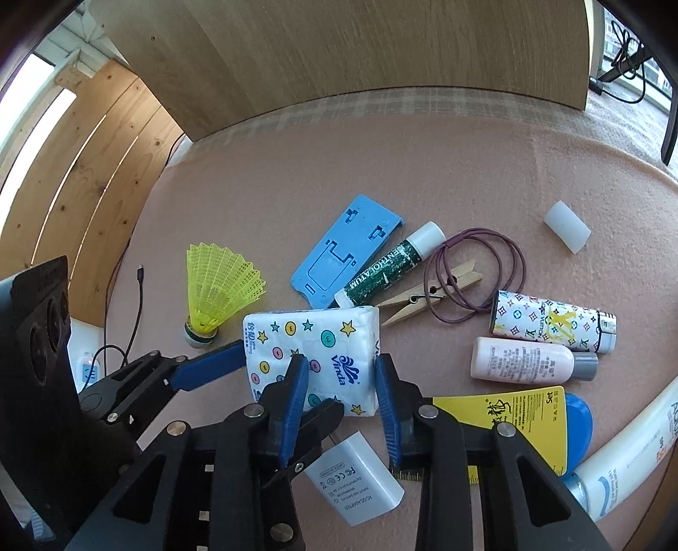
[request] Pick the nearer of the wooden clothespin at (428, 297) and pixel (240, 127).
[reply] wooden clothespin at (428, 297)
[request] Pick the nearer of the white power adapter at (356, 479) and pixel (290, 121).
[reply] white power adapter at (356, 479)
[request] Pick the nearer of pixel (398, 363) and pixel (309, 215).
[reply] pixel (398, 363)
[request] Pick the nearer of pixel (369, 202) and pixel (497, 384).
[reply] pixel (497, 384)
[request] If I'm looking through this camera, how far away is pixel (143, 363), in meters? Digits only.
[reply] 0.123
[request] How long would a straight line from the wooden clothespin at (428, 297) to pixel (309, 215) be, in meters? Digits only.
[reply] 0.110
